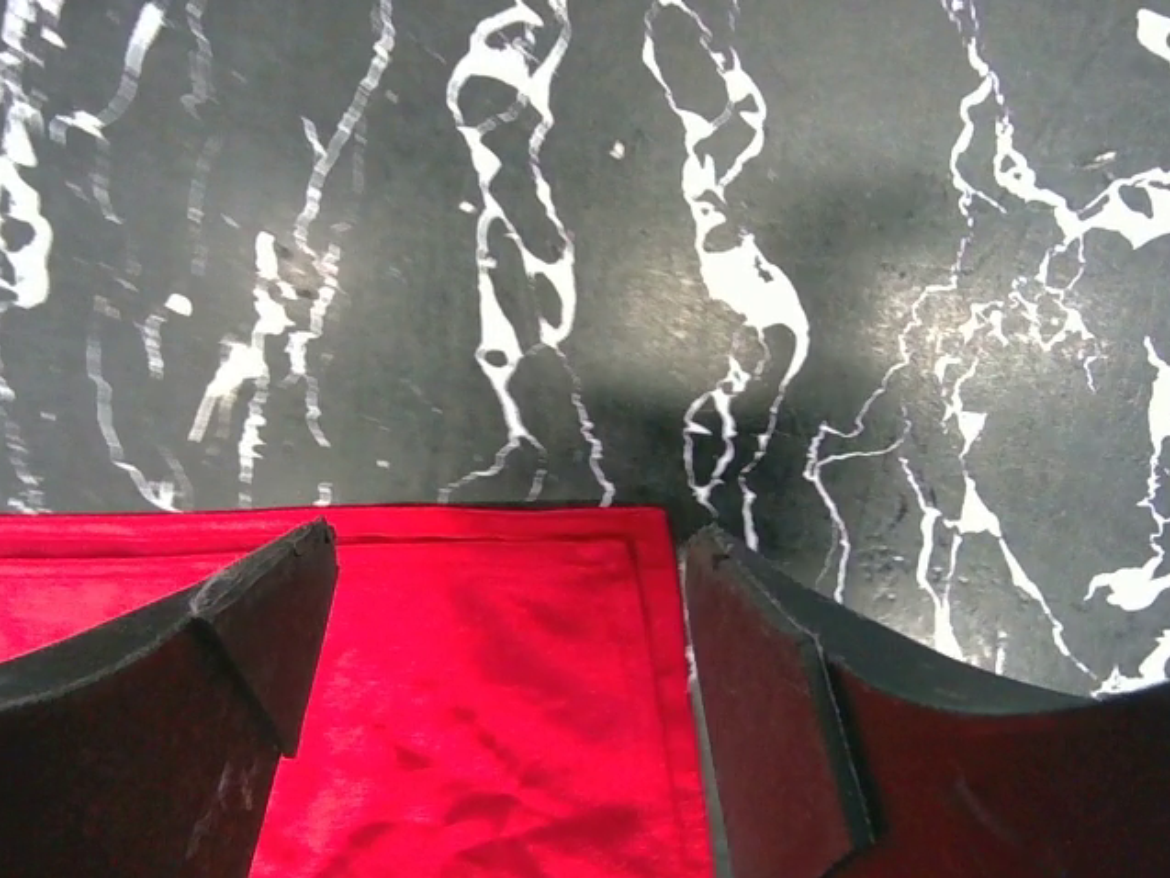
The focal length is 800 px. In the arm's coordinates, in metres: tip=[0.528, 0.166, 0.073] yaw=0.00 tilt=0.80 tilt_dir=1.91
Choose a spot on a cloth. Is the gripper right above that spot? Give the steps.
Cloth: pixel (496, 763)
Spot straight below the gripper: (580, 492)
Offset right in the picture ≈ -0.025 m
Offset up in the picture ≈ -0.077 m
Picture right, in the arm's axes = (cos(yaw), sin(yaw)) = (cos(0.00), sin(0.00)) = (1.000, 0.000)
Picture up, in the arm's axes = (-sin(yaw), cos(yaw)) = (0.000, 1.000)
Move = offset right × picture right + offset up × picture up = -0.025 × (1.000, 0.000) + (-0.077) × (0.000, 1.000) = (-0.025, -0.077) m
New position = tip + move = (0.528, 0.166) + (-0.025, -0.077) = (0.503, 0.089) m
Length of the move = √((-0.025)² + (-0.077)²) = 0.081 m
Lined up (within 0.02 m)? 0.081 ≥ 0.02, so no
